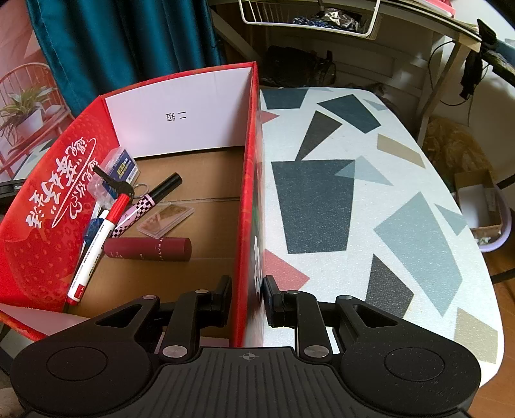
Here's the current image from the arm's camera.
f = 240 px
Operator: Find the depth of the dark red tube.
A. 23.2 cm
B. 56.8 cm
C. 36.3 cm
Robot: A
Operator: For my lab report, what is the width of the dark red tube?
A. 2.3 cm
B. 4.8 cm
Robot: A
